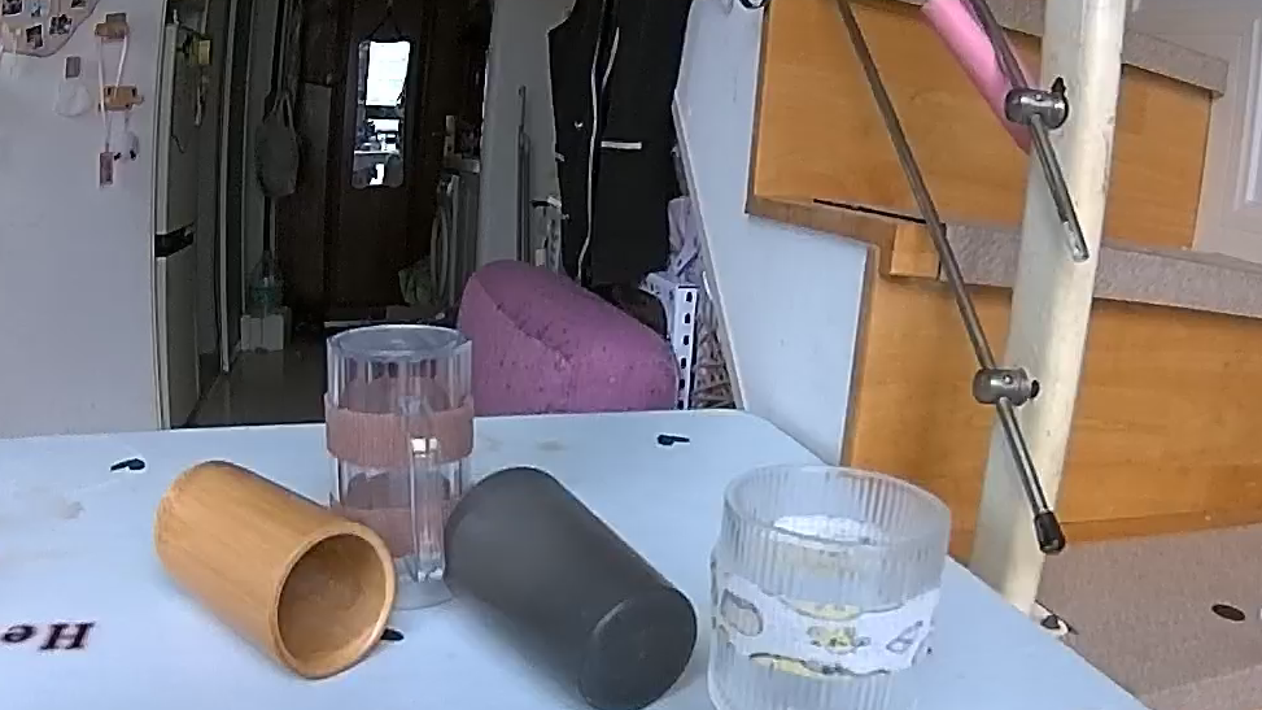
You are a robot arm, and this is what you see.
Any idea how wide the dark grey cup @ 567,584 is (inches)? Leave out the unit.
2.5

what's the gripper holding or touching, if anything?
can't tell, no gripper in view

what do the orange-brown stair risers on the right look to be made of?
wood or wood-look panel

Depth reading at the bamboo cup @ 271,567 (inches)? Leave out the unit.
13.9

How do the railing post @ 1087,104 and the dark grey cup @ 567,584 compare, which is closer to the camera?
dark grey cup

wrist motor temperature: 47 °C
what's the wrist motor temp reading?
The wrist motor is at 47 °C.

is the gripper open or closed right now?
Can't tell, the gripper isn't visible in this photo.

